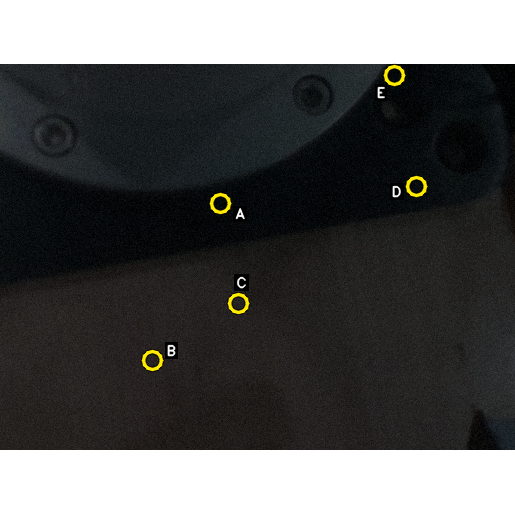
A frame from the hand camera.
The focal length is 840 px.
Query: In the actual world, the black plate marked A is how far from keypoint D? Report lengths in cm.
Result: roughly 5.1cm
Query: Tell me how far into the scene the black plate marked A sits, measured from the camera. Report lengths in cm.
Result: Estimated at 16.8cm.
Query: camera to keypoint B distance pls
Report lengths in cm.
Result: The camera is 18.5cm from keypoint B.
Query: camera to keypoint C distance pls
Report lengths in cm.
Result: Depth: 18.9cm.
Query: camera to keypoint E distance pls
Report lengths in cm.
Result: The camera is 17.7cm from keypoint E.
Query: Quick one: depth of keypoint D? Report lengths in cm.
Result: Its depth is about 19.3cm.
